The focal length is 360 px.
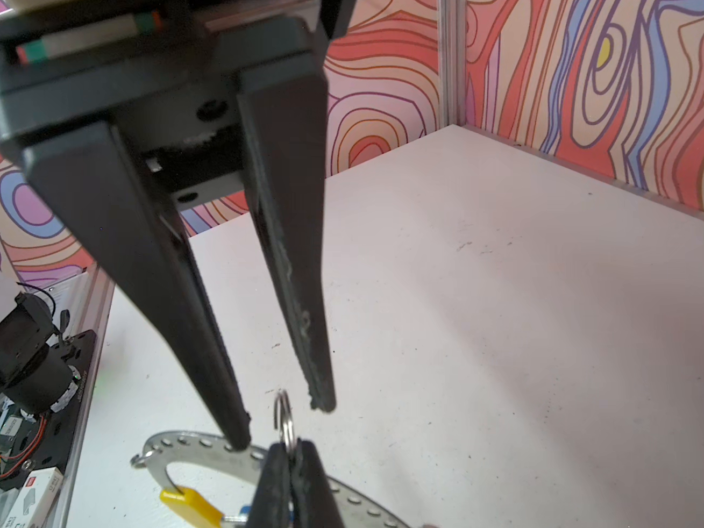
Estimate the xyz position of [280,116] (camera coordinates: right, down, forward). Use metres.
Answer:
(-0.016, -0.030, 0.077)

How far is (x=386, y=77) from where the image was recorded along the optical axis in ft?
2.33

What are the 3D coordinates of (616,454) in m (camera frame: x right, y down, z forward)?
(0.182, 0.126, 0.299)

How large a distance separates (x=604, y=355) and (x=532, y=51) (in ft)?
1.51

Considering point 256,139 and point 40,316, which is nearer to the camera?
point 256,139

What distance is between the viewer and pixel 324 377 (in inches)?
3.62

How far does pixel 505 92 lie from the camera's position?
678mm

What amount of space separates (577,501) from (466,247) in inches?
10.68

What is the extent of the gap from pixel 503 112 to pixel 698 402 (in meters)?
0.51

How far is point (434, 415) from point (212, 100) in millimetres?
315

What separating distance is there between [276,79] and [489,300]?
1.266 feet

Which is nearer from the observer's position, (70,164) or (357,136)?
(70,164)

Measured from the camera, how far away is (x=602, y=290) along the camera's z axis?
16.16 inches

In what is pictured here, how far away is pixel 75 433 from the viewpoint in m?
0.36

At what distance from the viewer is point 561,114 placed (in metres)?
0.60

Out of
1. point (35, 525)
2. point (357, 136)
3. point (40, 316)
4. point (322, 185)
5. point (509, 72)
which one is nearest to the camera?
point (322, 185)

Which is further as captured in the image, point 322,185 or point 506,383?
point 506,383

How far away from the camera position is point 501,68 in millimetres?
668

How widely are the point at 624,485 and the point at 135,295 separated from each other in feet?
1.10

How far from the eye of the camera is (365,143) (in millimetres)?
758

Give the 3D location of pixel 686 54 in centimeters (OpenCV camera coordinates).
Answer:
(34.8, -21.1, 45.5)

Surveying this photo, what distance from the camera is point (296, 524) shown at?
0.07m

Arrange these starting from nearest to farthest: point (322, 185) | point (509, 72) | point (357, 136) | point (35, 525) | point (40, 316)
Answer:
point (322, 185)
point (35, 525)
point (40, 316)
point (509, 72)
point (357, 136)
